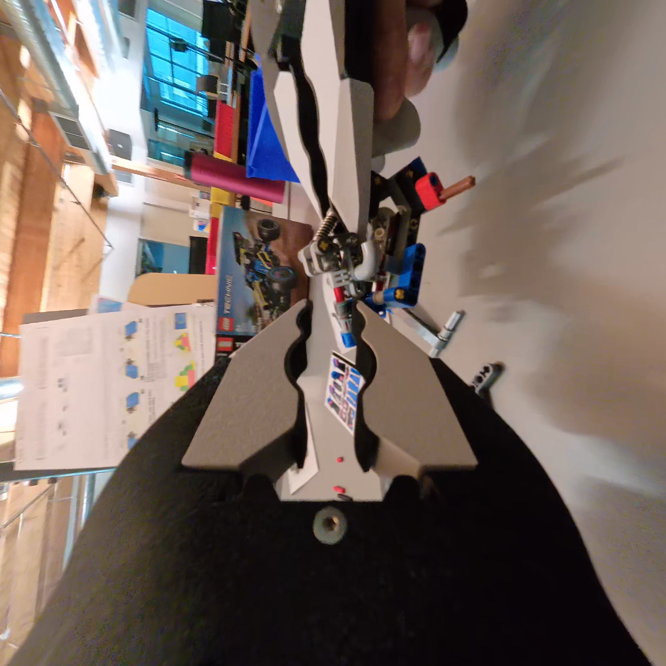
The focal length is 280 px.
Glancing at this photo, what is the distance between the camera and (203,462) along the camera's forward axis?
0.064 m

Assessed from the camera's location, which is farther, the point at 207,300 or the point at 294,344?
the point at 207,300

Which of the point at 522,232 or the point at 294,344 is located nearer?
the point at 294,344

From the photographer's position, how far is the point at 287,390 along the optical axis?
0.083 metres

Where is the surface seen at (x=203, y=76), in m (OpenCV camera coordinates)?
(-2.164, -4.274, 4.655)

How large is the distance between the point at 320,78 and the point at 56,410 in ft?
2.321

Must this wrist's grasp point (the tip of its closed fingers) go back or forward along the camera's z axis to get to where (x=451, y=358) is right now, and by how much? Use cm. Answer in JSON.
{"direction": "forward", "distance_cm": 4.5}

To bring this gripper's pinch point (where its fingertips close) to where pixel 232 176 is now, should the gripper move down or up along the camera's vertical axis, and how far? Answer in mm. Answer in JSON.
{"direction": "up", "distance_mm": 335}

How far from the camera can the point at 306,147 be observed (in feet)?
0.476

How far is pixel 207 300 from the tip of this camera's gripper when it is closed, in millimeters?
443

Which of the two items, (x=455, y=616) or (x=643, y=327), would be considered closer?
(x=455, y=616)

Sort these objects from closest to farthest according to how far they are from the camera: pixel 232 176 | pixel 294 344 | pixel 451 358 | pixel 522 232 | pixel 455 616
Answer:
pixel 455 616
pixel 294 344
pixel 522 232
pixel 451 358
pixel 232 176

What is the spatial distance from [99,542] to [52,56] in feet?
18.264

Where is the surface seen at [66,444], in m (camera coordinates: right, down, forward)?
(-0.496, 0.208, 0.519)

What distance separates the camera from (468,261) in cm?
19.0

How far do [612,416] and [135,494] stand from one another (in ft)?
0.565

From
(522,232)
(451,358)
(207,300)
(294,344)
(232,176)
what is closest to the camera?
(294,344)

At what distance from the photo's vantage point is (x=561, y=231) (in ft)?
0.463

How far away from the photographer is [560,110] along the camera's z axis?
145 mm

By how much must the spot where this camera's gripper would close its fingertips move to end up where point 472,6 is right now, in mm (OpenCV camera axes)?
(99, -219, 47)

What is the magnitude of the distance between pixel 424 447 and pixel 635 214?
0.457ft

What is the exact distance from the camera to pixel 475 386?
171 millimetres

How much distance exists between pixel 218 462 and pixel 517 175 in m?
0.207

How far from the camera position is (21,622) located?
437.9cm

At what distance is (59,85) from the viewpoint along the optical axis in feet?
11.590

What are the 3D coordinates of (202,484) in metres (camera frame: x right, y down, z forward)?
(-0.028, 0.033, 0.060)

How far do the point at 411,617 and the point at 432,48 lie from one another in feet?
0.778
